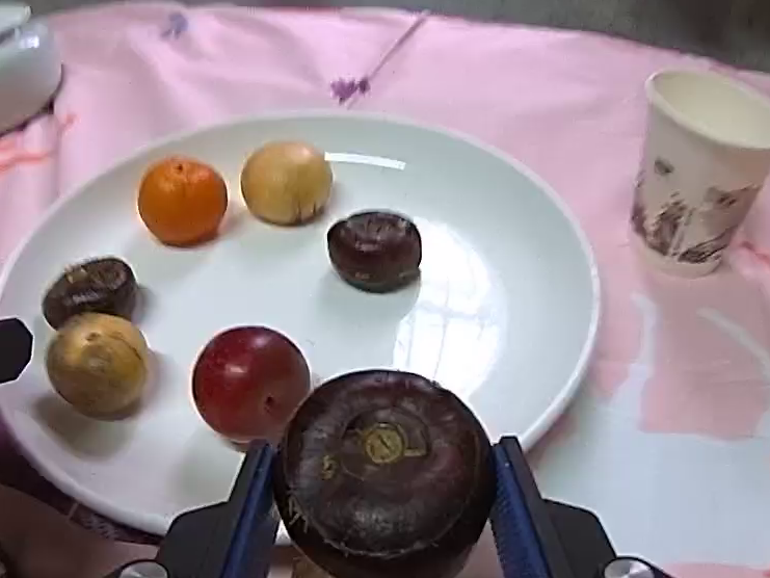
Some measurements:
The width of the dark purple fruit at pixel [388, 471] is 1.5 inches.
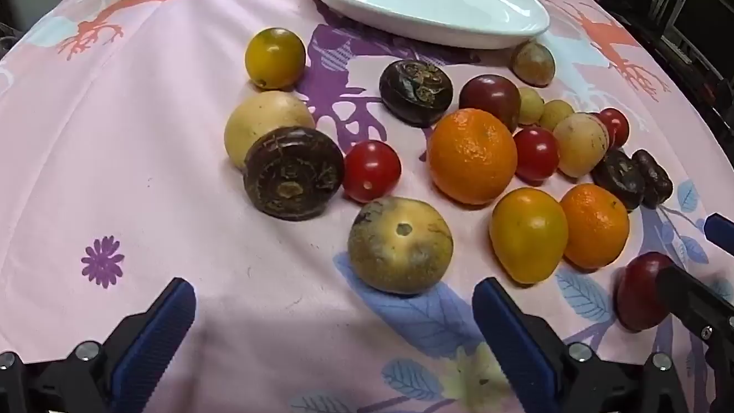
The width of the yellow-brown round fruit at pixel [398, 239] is 1.6 inches.
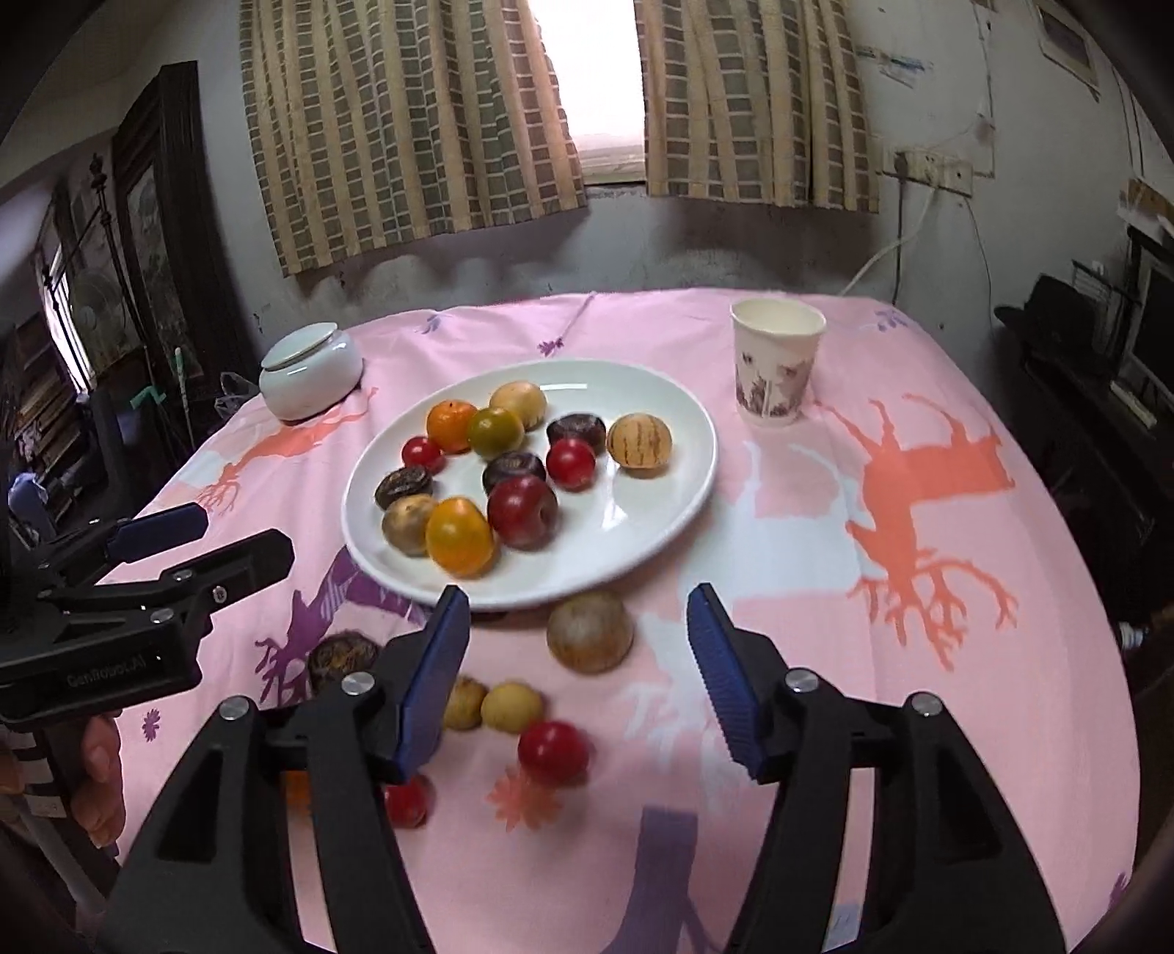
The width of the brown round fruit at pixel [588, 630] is 1.6 inches.
